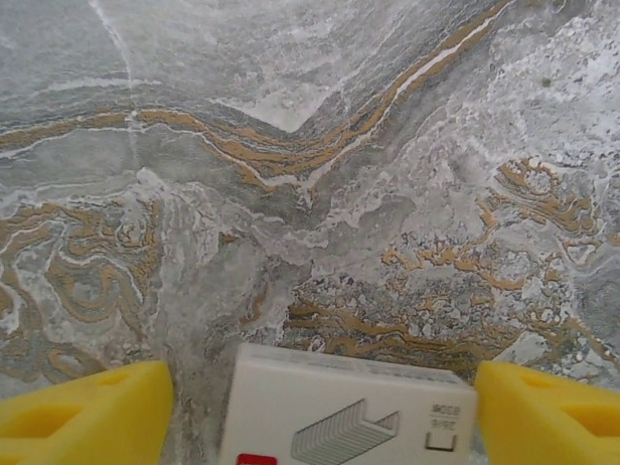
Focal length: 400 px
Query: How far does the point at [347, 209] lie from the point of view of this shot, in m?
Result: 0.100 m
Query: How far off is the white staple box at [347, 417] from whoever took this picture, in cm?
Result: 8.4 cm
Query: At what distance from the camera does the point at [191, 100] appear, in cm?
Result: 9.8 cm
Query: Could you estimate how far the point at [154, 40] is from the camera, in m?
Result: 0.097 m
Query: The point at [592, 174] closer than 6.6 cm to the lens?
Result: no
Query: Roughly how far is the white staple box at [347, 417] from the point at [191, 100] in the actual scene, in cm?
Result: 8.2 cm
